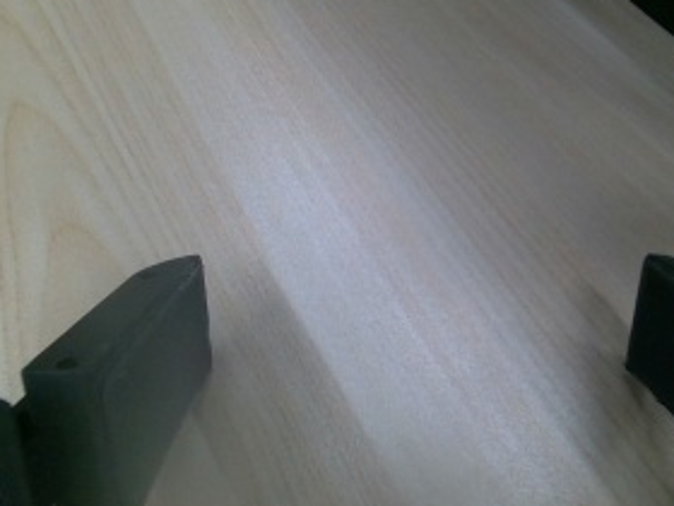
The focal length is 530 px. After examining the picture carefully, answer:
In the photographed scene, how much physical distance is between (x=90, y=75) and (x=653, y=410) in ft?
0.508

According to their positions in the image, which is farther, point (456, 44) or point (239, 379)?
point (456, 44)

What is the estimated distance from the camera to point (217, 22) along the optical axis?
0.152 metres

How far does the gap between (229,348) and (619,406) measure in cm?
7.4

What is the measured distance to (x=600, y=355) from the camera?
0.319ft

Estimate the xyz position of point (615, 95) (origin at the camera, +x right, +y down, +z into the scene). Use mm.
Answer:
(71, -40, 128)

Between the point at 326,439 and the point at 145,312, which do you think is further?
the point at 326,439

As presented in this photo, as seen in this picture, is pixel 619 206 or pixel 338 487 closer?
pixel 338 487

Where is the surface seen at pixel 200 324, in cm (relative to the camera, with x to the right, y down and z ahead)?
(-2.1, 1.1, 8.4)

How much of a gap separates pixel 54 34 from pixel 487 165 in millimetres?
128

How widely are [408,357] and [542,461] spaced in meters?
0.030

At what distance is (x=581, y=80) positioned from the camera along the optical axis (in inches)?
5.18

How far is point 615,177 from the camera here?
4.59 inches

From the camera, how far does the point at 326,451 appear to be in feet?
0.306

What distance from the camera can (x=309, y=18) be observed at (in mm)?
151

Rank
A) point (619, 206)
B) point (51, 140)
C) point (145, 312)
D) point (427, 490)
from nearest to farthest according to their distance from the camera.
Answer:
point (145, 312) < point (427, 490) < point (619, 206) < point (51, 140)

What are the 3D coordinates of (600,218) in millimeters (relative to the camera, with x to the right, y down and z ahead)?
(58, -8, 112)

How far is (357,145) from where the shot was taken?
127mm

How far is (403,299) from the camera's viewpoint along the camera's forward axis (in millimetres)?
106

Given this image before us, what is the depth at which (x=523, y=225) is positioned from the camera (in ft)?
0.368

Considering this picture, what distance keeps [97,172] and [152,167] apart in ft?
0.043

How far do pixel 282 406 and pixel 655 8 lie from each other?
0.471 ft

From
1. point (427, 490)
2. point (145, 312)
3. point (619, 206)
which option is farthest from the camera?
point (619, 206)
